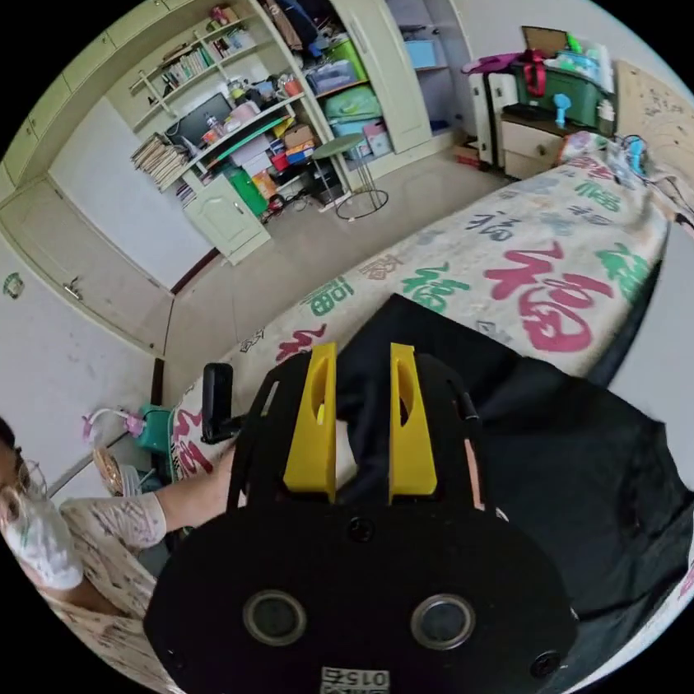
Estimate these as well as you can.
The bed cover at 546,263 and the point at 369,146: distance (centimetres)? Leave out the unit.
233
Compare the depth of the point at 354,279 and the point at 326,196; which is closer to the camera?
point at 354,279
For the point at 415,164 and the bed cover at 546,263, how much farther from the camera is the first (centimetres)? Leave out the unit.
153
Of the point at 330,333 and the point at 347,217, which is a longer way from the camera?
point at 347,217
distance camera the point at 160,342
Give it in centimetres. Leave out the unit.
225
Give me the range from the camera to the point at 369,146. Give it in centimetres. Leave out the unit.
182
